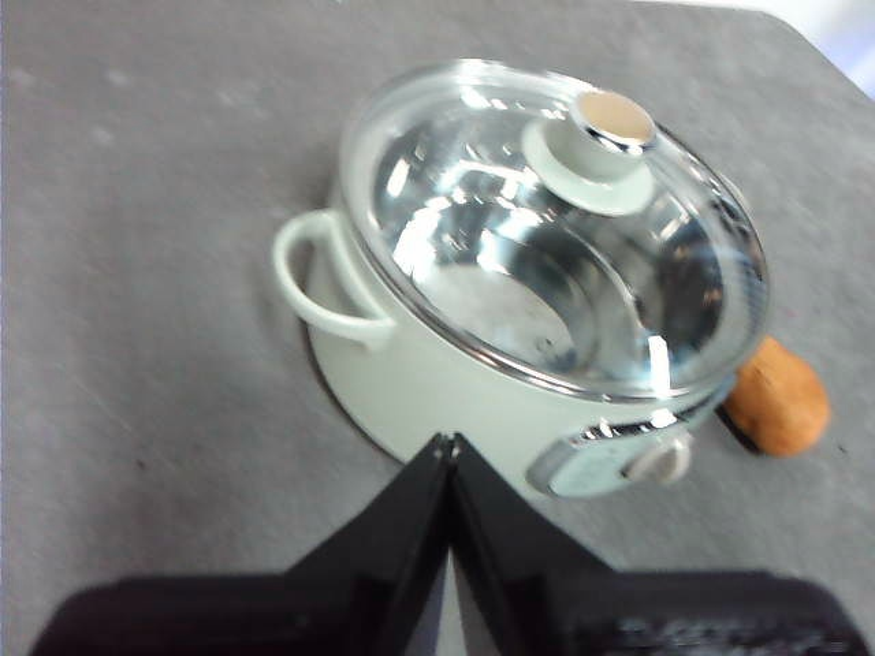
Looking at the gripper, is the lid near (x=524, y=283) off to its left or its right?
right
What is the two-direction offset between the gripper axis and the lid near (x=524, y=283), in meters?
0.056 m to the right, then 0.056 m down
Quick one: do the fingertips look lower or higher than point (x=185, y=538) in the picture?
higher
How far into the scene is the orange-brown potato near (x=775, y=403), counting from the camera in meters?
0.423 m
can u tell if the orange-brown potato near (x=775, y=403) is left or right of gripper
right
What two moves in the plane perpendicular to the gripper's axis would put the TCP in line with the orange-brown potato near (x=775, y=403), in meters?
0.222 m to the right, then 0.124 m down
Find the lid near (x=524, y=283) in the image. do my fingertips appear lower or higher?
lower
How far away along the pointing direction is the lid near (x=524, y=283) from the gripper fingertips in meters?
0.321 m
